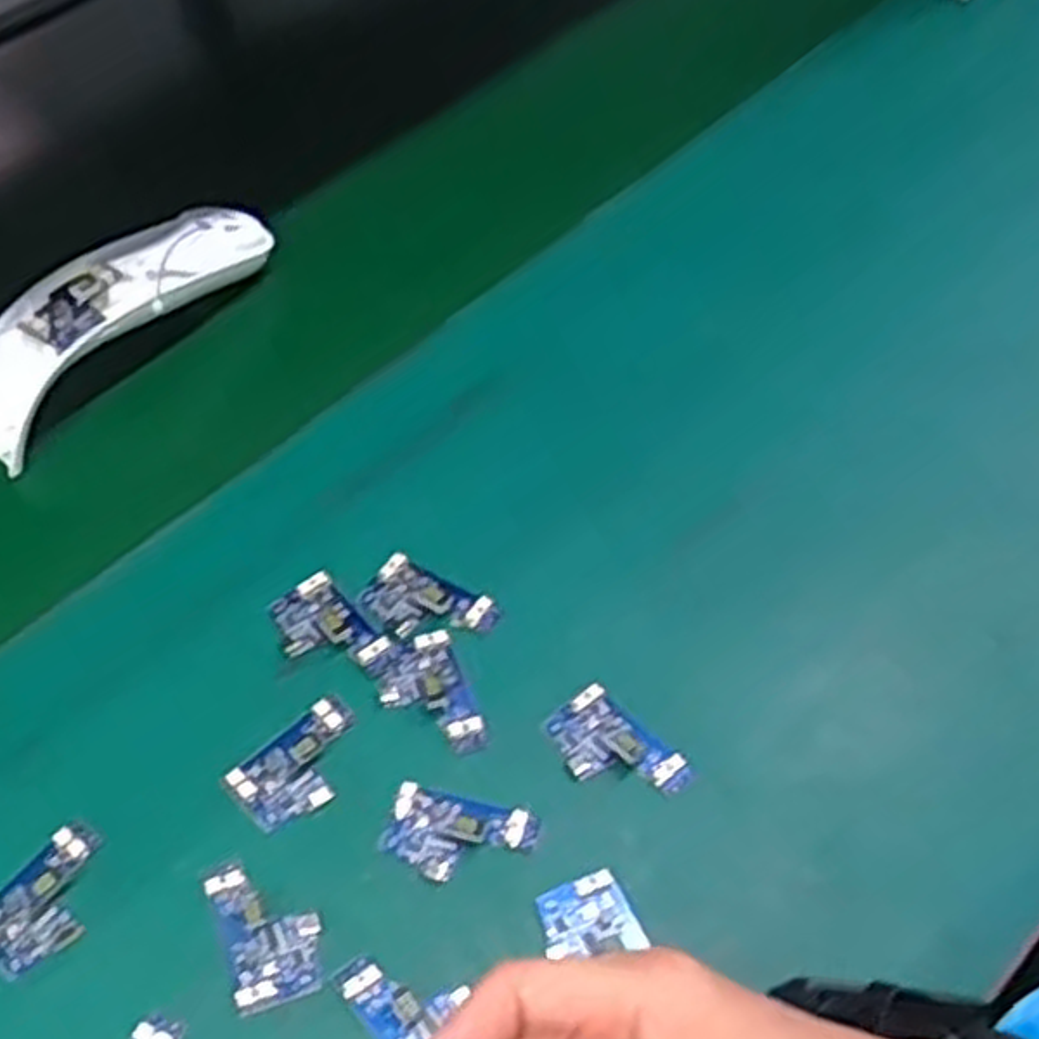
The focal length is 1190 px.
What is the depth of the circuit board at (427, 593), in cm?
52.2
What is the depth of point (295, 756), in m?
0.48
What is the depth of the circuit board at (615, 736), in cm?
48.6
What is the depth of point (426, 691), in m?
0.50
